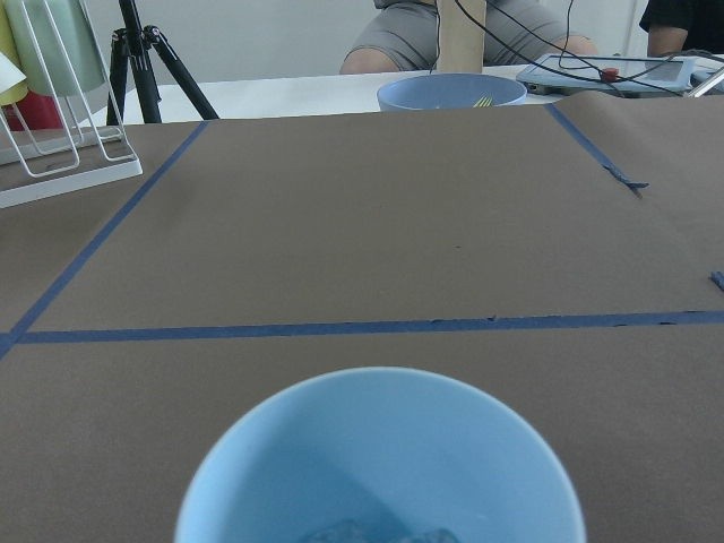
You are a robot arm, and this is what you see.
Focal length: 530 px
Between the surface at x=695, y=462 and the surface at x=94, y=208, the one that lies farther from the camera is the surface at x=94, y=208.
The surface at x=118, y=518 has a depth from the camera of 7.9 inches.
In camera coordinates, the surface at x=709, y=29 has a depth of 54.9 inches.
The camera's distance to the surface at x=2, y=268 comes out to 14.3 inches.
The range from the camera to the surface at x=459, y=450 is 5.9 inches.
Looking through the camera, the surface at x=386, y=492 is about 6.5 inches away.
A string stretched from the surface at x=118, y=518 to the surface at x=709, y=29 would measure 68.5 inches.
